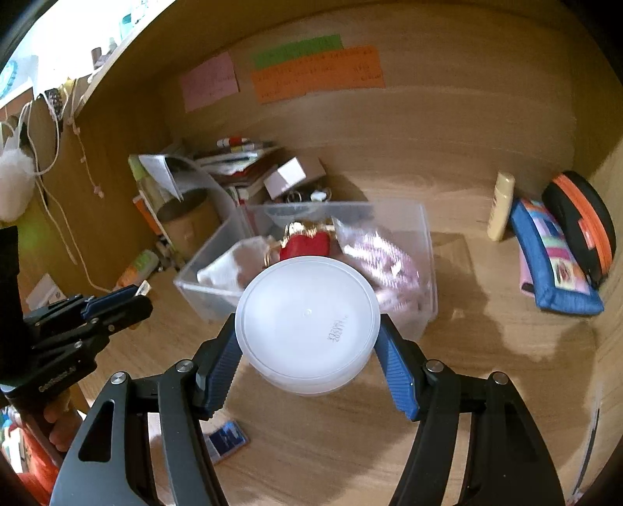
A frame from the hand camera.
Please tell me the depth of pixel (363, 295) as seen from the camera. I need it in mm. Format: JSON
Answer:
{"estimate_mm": 104}
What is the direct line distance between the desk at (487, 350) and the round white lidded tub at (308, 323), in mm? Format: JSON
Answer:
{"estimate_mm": 201}
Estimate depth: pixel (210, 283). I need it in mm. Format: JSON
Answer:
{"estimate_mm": 213}
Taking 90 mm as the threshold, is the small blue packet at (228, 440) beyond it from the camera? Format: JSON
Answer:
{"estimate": true}
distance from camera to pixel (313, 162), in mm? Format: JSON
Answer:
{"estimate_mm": 355}
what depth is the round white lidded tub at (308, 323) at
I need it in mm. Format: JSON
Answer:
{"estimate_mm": 104}
